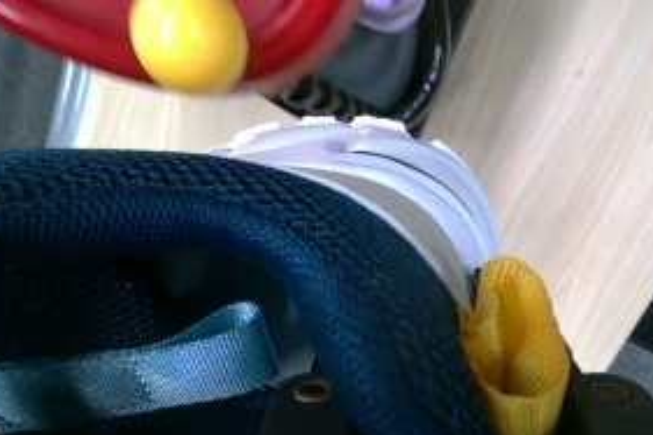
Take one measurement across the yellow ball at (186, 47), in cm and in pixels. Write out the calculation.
Physical size ≈ 3.0 cm
Edge pixels: (133, 47), (247, 47)
Size in the image = 247 − 133 = 114 px
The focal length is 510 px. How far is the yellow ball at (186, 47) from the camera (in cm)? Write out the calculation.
Depth = focal length × physical size / size in the image = 510 × 3.0 / 114 = 13.4 cm
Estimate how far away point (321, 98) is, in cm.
34.2
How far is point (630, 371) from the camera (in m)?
1.133
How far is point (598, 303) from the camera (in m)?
0.462
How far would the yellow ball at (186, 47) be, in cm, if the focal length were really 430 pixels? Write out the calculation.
Depth = focal length × physical size / size in the image = 430 × 3.0 / 114 = 11.3 cm
